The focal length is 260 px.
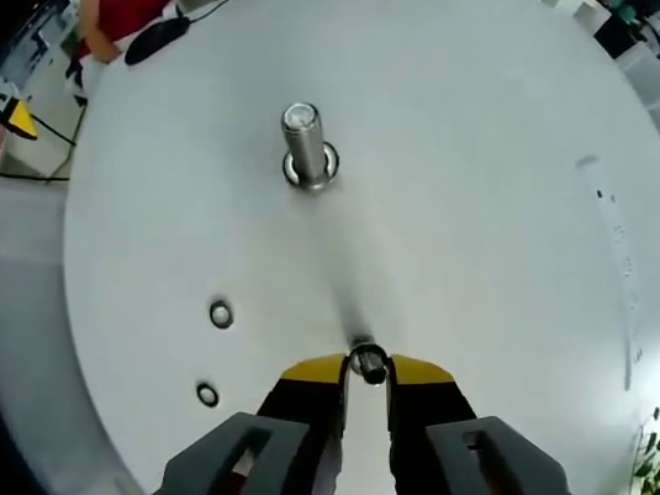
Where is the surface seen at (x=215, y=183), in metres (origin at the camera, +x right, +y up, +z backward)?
(-0.088, 0.048, -0.181)

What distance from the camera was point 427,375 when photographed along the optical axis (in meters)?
0.086

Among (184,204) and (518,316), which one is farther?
(184,204)

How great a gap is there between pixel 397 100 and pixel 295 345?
20.2 cm

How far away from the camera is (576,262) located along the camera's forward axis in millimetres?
156

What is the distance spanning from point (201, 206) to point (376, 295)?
0.141 meters

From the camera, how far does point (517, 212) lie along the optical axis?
0.546 ft

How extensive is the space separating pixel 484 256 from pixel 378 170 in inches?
3.84

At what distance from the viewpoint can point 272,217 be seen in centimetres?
17.4

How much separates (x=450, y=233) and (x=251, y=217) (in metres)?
0.138

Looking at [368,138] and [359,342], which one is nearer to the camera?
[359,342]

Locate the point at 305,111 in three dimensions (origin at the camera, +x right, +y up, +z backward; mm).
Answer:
(-13, 63, -111)

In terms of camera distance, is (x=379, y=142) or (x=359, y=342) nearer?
(x=359, y=342)

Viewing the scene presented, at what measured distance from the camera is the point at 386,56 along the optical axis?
20.0cm

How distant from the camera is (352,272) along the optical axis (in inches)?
6.50

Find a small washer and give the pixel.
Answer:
(370, 363)

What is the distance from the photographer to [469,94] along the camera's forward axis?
0.619 feet

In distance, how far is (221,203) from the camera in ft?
0.585
